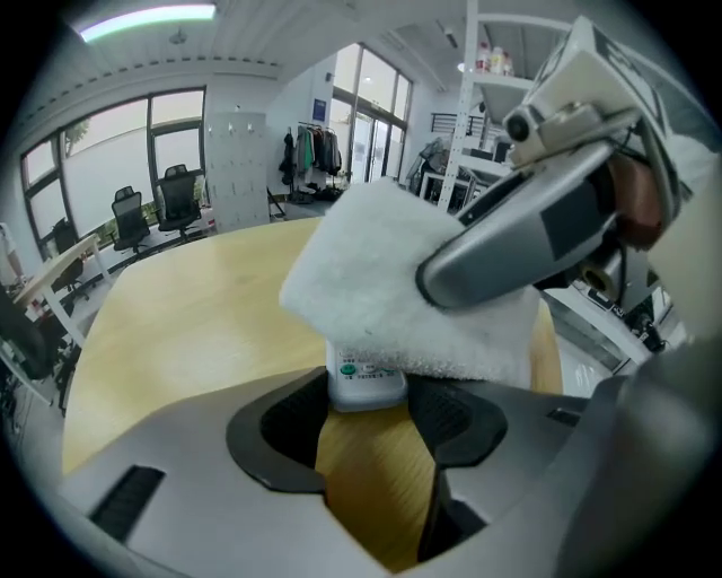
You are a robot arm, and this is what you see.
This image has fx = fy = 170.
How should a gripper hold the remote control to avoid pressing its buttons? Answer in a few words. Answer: Grip it gently by its sides
Depth of the cloth @ (395, 281) from the viewer? Roughly is fine. Answer: 8 cm
Give the depth of the point at (441, 203) relative to the camera. Roughly is fine. Answer: 71 cm
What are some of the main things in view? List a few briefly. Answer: White cloth, remote control, wooden table, robot grippers, office chairs, clothes rack
what is the distance from camera to the point at (209, 297) minus the distance to the point at (417, 241)
Roughly is fine. Answer: 7 cm
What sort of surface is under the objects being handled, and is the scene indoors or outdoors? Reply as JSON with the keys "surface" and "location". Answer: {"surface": "light wooden table", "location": "indoors"}
